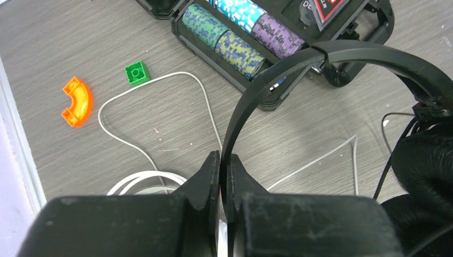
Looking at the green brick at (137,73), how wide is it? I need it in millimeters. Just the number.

38

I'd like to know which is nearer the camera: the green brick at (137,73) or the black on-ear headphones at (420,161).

black on-ear headphones

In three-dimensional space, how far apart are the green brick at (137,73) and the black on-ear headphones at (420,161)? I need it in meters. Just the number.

0.395

